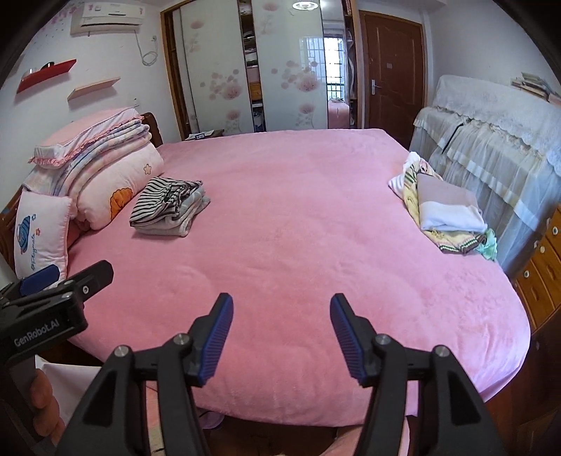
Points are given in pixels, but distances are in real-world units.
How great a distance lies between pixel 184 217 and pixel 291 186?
396 millimetres

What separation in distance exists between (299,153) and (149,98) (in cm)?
181.1

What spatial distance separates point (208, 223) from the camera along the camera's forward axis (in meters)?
0.657

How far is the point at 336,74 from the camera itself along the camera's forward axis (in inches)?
75.78

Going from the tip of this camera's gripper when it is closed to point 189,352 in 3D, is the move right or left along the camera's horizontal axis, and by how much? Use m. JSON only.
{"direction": "left", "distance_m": 0.037}

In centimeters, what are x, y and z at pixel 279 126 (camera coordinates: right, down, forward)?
(-2.4, -127.0, 212.3)

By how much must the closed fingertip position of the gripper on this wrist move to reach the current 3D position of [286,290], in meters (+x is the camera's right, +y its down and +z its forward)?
(0.010, 0.065, 0.308)

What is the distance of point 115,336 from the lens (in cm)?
35.3

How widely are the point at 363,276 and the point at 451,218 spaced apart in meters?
0.334

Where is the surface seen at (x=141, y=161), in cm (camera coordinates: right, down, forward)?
(-74.6, -42.8, 90.8)

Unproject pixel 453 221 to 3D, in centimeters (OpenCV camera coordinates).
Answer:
(48.8, -5.7, 46.2)

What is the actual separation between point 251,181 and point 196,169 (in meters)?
0.441

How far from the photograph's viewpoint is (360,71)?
1.591 m

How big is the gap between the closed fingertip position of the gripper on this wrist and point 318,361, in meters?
0.253

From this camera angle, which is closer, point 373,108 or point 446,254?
point 446,254

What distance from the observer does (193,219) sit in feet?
2.251

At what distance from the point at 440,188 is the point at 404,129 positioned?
100.46 inches

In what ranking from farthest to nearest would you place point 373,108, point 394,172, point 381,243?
1. point 373,108
2. point 394,172
3. point 381,243

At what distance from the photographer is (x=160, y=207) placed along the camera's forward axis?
57.2 cm

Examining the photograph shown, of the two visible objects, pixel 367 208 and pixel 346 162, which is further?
pixel 346 162

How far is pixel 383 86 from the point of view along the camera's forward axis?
2.022m

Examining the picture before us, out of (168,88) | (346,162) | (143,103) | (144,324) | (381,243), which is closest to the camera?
(144,324)

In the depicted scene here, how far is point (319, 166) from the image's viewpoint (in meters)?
0.916

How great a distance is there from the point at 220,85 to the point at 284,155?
5.318ft

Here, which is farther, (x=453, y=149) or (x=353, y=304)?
(x=453, y=149)

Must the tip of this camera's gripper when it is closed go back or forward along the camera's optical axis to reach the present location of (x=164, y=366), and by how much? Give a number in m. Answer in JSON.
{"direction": "back", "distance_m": 0.070}

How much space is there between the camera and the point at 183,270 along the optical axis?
50.9 cm
